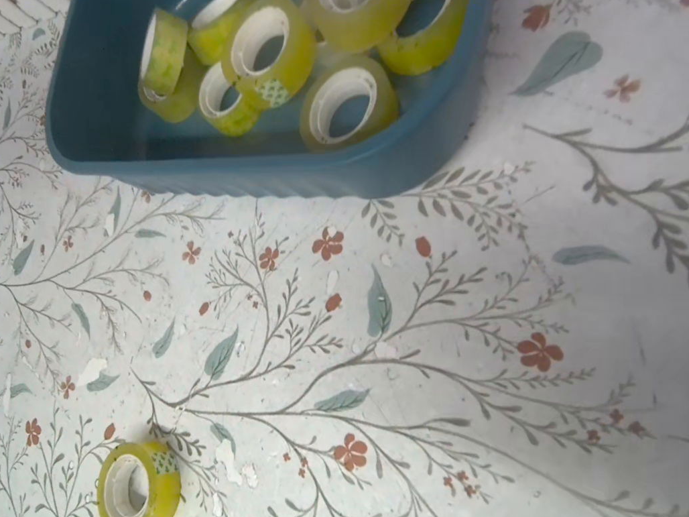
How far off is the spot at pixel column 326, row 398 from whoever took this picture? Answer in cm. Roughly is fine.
22cm
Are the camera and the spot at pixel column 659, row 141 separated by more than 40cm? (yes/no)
no
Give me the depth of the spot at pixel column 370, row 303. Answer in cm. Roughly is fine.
22cm
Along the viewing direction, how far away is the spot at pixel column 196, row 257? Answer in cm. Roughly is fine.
27cm
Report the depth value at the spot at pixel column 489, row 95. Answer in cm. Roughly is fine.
22cm
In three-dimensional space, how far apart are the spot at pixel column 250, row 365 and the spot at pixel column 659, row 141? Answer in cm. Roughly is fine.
20cm
